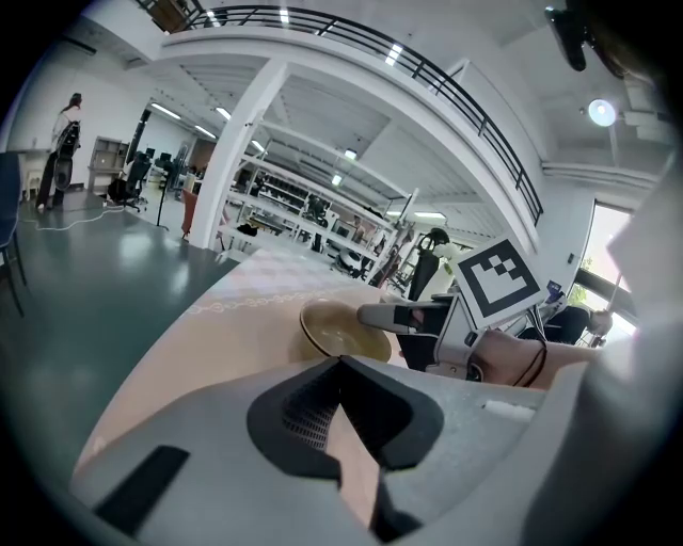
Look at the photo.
Is the point at <426, 199> in front of the point at <320, 289>, as seen from the camera?

no

How far does the point at <219, 185> lie from the point of view of this shot (centimetres)?

135.2

what depth is the point at <270, 269> at
(Unit: centimetres)

36.1

Quick one: depth of the point at <283, 244> (centimetres)?

209.3

